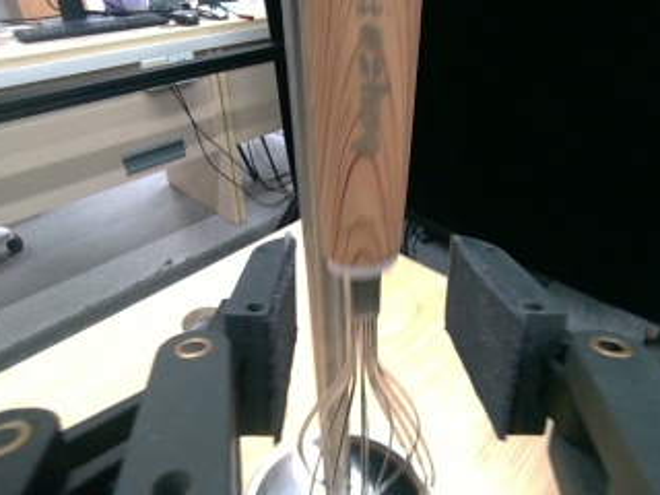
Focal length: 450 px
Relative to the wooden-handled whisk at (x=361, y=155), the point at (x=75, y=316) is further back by 1.3 m.
